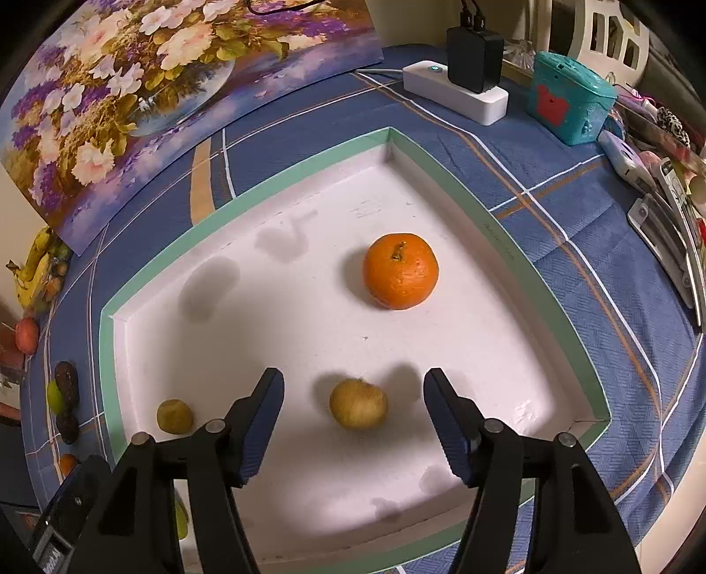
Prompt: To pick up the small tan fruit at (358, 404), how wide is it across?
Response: approx. 2.8 centimetres

